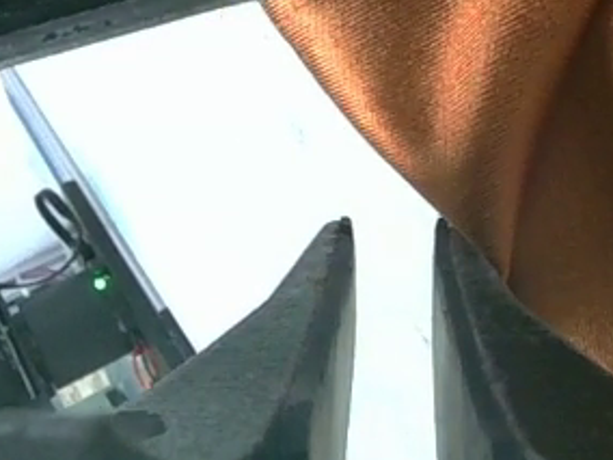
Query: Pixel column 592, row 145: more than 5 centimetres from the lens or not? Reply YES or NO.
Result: YES
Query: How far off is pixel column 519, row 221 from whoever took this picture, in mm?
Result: 126 millimetres
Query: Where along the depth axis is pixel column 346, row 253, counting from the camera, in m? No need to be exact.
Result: 0.13 metres
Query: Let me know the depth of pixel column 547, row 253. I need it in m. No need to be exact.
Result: 0.13 metres
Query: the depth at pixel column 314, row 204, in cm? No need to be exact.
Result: 24 centimetres
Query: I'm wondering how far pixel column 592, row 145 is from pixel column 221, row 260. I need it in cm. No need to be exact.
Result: 26 centimetres
